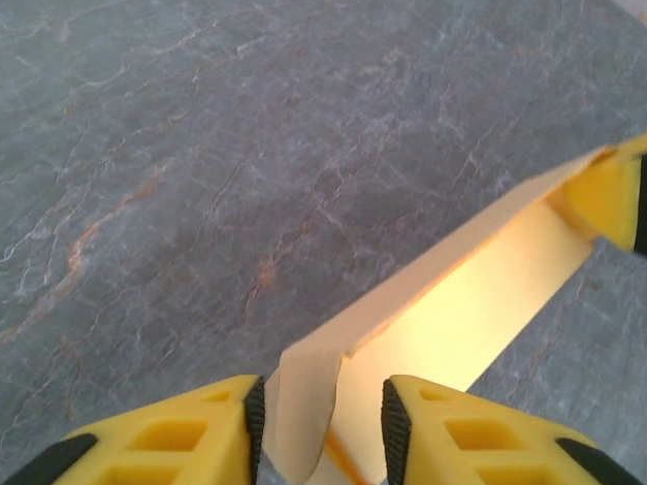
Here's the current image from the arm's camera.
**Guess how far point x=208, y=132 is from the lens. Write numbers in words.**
Two hundred ninety-nine millimetres.

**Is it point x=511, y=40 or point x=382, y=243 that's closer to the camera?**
Point x=382, y=243.

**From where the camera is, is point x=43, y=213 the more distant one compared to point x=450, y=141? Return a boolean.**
False

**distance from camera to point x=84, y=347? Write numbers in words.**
Two hundred seventeen millimetres.

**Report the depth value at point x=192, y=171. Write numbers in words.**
Two hundred eighty-one millimetres.

